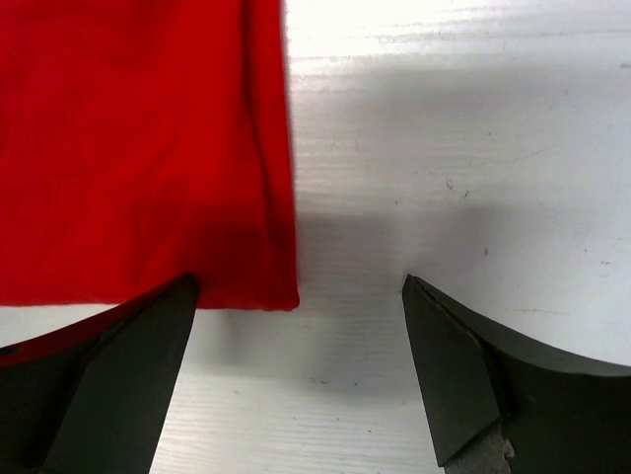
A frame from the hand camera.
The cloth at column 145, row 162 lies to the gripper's left.
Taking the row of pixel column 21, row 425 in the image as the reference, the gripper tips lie above it.
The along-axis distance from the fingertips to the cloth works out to 3.0cm.
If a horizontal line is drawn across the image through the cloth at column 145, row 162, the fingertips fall below it.
